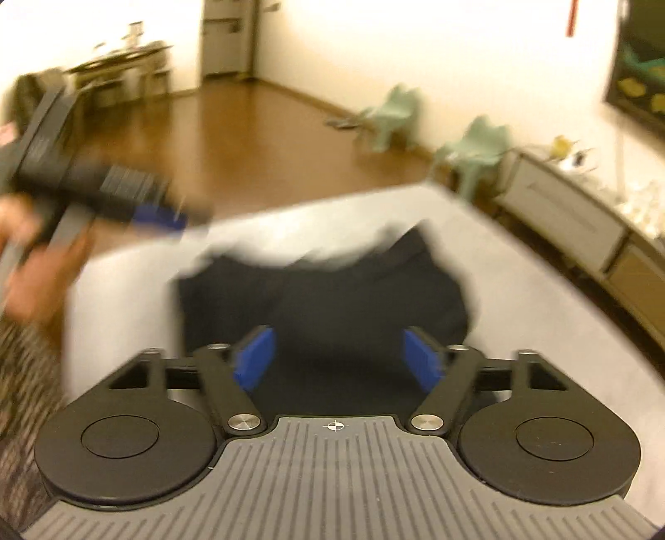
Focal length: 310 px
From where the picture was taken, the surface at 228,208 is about 4.4 ft away.
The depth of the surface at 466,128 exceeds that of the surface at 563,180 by 2.2 ft.
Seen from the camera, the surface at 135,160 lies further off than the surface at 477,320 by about 4.5 ft.
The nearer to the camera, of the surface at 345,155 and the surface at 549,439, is the surface at 549,439.
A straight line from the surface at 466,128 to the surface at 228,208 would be 4.9 ft long.
